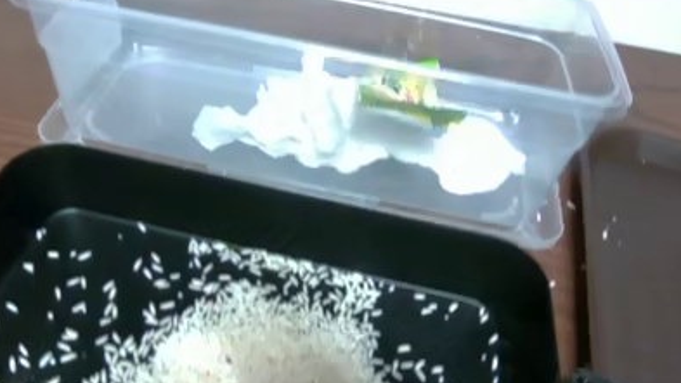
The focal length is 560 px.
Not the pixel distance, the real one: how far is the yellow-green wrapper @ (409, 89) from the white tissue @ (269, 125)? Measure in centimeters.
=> approximately 8.4 centimeters
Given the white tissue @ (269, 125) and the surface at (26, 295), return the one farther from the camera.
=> the white tissue @ (269, 125)
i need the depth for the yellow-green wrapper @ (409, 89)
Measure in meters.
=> approximately 0.288 meters
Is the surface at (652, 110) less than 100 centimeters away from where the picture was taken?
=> yes
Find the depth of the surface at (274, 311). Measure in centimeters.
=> approximately 28.1 centimeters
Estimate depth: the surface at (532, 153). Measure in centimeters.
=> approximately 31.3 centimeters
